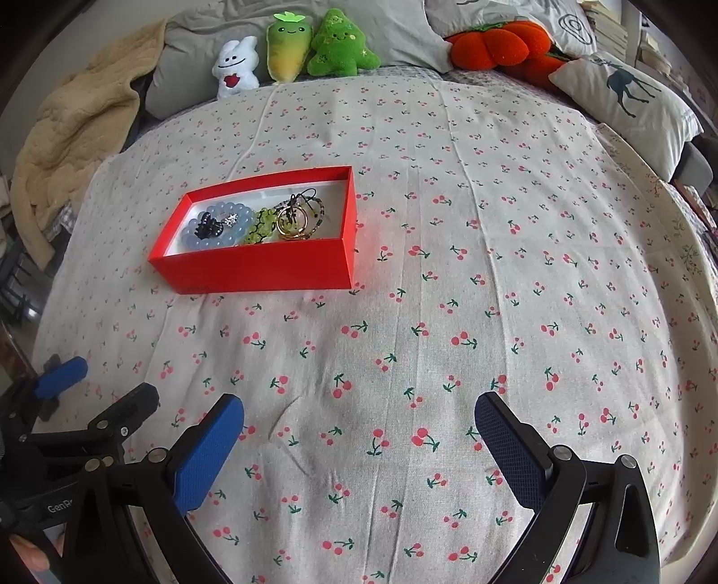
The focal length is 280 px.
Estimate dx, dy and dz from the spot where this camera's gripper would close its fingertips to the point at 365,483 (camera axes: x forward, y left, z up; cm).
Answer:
(1.5, -0.1, -6.4)

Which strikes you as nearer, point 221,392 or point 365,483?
point 365,483

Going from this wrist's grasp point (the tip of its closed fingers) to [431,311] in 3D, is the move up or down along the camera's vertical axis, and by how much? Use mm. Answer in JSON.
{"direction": "up", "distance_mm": 39}

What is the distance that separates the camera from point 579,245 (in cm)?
22.1

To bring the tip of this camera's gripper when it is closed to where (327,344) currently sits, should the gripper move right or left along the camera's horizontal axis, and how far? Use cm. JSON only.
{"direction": "left", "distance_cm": 2.5}

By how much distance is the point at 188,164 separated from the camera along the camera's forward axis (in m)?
0.349

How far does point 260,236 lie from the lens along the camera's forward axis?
21.0cm

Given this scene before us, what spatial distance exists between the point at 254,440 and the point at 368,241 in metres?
0.188

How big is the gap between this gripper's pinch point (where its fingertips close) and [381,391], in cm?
5.3

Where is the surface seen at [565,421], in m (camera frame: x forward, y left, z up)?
(0.151, -0.149, -0.077)

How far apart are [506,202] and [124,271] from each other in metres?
0.458

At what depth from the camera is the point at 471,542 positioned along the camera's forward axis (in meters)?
0.118

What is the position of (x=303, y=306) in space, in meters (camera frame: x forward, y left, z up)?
(0.217, 0.045, 0.008)

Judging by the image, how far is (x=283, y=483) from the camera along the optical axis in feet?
0.486

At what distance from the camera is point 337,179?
0.738ft

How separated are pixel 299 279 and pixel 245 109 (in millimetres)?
404

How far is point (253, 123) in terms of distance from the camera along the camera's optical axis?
354 millimetres

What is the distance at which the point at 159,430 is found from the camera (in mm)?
166

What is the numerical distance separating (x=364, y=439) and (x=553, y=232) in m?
0.268

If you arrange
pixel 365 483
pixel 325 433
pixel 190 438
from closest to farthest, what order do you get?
pixel 190 438 → pixel 365 483 → pixel 325 433

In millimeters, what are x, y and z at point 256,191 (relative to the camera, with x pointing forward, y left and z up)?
(231, 100, 119)

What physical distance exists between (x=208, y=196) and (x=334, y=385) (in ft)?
0.739

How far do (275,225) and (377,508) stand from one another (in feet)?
0.679

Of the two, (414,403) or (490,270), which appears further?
(490,270)

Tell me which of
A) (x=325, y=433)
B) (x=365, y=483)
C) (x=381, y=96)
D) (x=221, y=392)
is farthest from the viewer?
(x=381, y=96)

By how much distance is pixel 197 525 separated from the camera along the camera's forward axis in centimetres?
12.8

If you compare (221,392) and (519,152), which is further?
(519,152)
